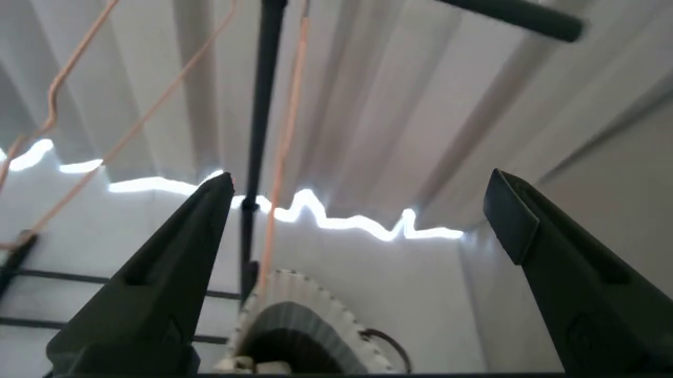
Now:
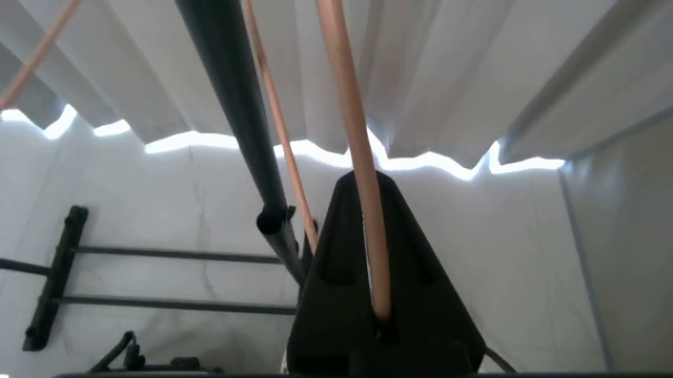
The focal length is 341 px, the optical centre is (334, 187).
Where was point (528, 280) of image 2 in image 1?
[433, 327]
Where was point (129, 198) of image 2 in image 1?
[85, 230]
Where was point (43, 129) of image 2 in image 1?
[11, 160]
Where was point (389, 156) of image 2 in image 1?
[327, 216]
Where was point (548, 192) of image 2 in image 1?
[449, 259]
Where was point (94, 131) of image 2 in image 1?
[60, 168]
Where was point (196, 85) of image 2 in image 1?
[175, 138]
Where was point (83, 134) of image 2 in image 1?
[49, 169]
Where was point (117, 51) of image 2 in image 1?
[117, 102]
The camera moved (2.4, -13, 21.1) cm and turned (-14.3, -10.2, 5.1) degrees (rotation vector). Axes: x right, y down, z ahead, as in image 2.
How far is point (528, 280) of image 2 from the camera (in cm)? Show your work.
In image 1: (433, 327)
Lens distortion: small
Corrected for the turn = (433, 327) rotated by (14.3, 10.2, -5.1) degrees = (503, 229)
Parallax in y = 229 - 280 = -51 px
Pixels from centre = 229 - 187 = 42 px
Depth = (focal length * move down - pixels from centre * move ahead) / parallax = (341 * (-13) - 42 * 21.1) / (-51) = (-4433 - 886.2) / (-51) = -5319.2 / (-51) = 104.3 cm
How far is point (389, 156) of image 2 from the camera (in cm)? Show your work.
In image 1: (327, 216)
Lens distortion: small
Corrected for the turn = (327, 216) rotated by (14.3, 10.2, -5.1) degrees = (387, 128)
Parallax in y = 128 - 156 = -28 px
Pixels from centre = 128 - 187 = -59 px
Depth = (focal length * move down - pixels from centre * move ahead) / parallax = (341 * (-13) - (-59) * 21.1) / (-28) = (-4433 - (-1244.9)) / (-28) = -3188.1 / (-28) = 113.9 cm
